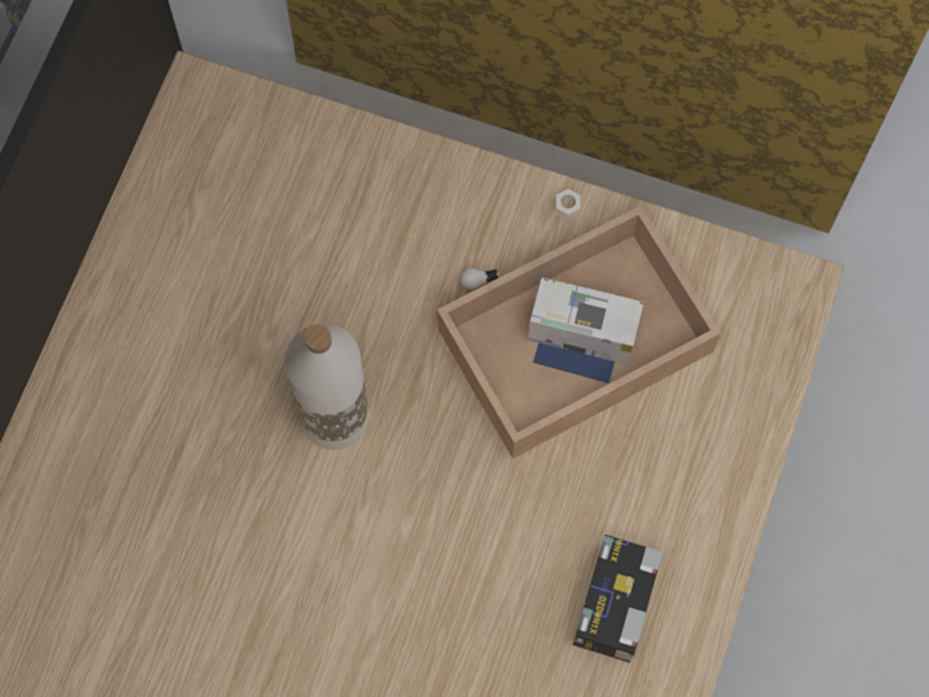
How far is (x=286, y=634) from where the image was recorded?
231.8 centimetres

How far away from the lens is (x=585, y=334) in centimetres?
236.5

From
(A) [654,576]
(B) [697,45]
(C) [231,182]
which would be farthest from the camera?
(B) [697,45]

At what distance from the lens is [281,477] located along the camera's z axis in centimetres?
238.3

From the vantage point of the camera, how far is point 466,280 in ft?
8.015

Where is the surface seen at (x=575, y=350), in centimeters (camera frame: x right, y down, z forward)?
(14.4, 0.3, 243.2)

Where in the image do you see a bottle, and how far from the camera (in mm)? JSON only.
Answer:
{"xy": [328, 385], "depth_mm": 2166}

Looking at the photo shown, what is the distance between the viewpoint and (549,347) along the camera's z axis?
7.993ft

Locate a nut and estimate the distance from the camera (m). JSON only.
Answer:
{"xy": [569, 196], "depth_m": 2.501}

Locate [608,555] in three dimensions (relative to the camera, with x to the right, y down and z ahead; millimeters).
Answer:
(175, 252, 2284)

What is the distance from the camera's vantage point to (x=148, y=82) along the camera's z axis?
2502 millimetres

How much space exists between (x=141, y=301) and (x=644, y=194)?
1102 mm

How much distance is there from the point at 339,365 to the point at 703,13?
894mm

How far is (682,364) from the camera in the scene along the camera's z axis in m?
2.412

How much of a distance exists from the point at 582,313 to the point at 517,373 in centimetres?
12.3

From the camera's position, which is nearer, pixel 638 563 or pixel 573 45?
pixel 638 563

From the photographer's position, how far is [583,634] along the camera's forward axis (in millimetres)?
2252

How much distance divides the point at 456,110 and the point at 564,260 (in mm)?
919
